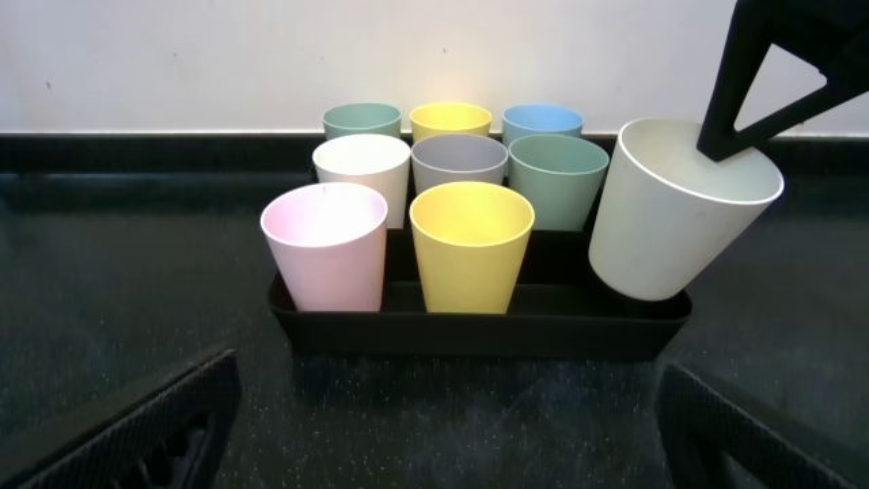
How far should the jaws open to grab the pink plastic cup near x=323, y=219?
0.067 metres.
How far should the jaws open to grab the yellow plastic cup near x=471, y=216?
0.066 metres.
In this image, which is closer: the yellow plastic cup near x=471, y=216 or the white cup near x=683, y=201?
The white cup.
depth of the pink plastic cup near x=323, y=219
0.308 metres.
